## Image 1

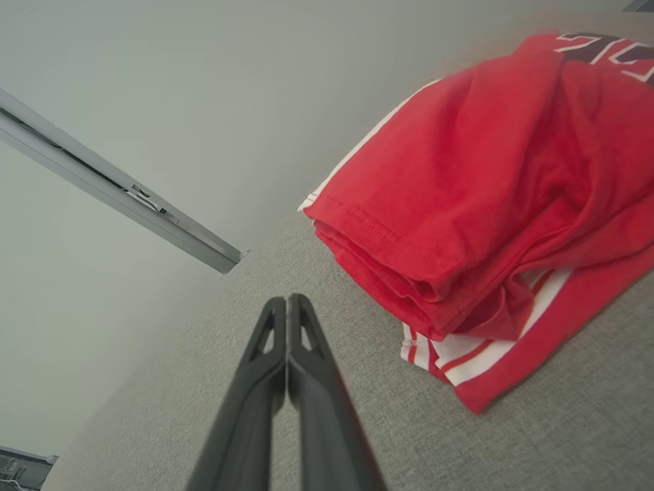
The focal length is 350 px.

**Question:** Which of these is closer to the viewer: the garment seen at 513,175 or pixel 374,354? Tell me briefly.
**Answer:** Going with the garment seen at 513,175.

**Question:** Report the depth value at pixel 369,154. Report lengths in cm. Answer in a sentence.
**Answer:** I'd say 23.3 centimeters.

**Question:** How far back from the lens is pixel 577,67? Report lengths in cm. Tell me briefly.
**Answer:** About 18.4 centimeters from the camera.

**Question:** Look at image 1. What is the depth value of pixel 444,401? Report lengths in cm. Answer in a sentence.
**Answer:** That's 18.4 centimeters.

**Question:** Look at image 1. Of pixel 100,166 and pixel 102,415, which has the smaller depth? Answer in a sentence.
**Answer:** That would be pixel 102,415.

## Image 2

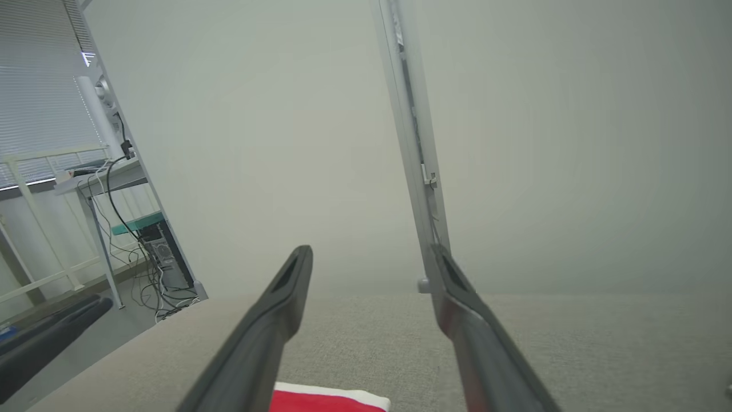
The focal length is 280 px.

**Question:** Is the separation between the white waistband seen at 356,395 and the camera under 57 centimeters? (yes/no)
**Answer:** Yes

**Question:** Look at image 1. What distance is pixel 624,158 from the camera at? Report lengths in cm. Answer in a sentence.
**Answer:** The depth is 16.7 centimeters.

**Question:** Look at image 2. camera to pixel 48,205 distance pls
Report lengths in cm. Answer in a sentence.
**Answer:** It's roughly 162.7 centimeters from the lens.

